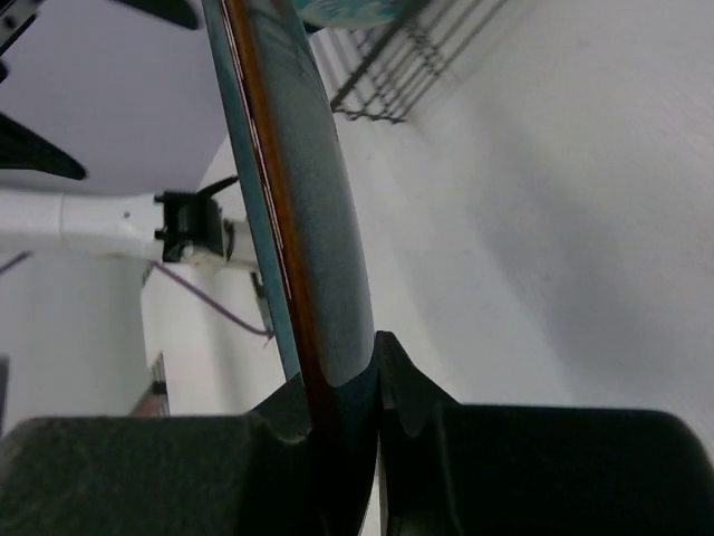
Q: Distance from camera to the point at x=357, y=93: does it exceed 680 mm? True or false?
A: false
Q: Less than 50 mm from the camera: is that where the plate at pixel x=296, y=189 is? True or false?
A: false
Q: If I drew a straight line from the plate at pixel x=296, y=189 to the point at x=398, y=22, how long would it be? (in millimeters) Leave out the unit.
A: 467
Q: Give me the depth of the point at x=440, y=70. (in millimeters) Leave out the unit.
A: 433
